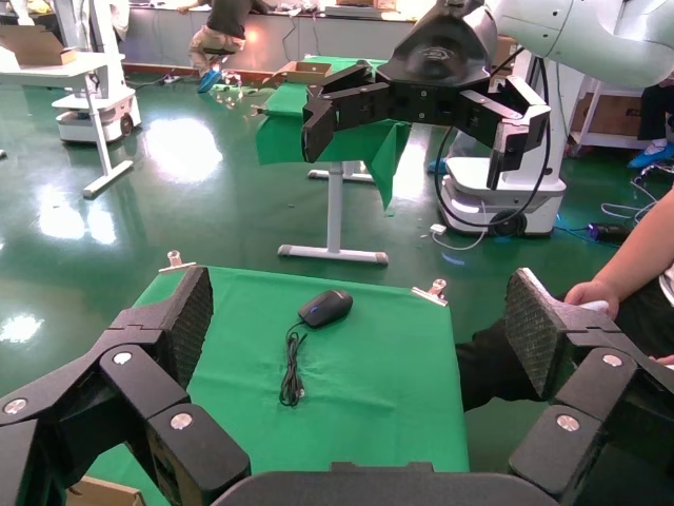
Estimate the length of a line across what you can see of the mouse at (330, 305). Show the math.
Physical span ≈ 10.8 cm
Endpoints: (301, 321), (350, 296)
Span in the image = √((350 − 301)² + (321 − 296)²) = 55 px
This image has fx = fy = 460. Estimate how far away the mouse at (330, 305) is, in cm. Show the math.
Distance from the camera = focal length × physical span / span in the image = 460 × 10.8 / 55 = 90.3 cm
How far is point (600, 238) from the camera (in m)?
2.21
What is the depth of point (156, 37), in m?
4.25
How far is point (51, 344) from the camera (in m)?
1.59
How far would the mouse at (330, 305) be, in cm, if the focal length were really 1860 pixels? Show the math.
Distance from the camera = focal length × physical span / span in the image = 1860 × 10.8 / 55 = 365.2 cm
